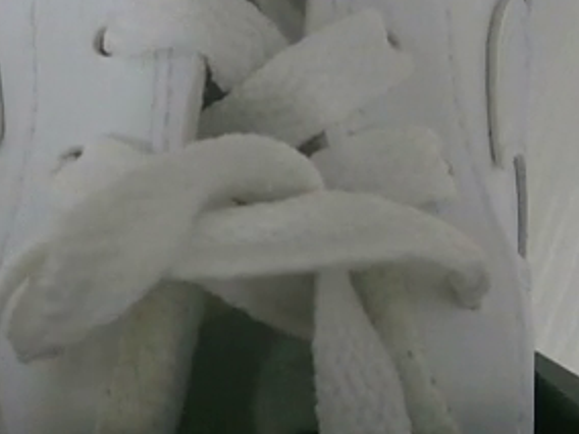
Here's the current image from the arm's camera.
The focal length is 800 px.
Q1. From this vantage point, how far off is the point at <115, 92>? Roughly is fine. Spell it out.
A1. Eight centimetres.

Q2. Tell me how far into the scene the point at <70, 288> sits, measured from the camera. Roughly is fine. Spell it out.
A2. Seven centimetres.

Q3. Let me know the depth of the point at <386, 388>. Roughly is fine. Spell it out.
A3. Seven centimetres.

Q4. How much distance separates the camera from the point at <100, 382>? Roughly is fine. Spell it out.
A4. Eight centimetres.

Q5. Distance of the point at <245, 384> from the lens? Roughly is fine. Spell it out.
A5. Eight centimetres.

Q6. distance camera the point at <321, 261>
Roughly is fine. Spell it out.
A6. Seven centimetres.

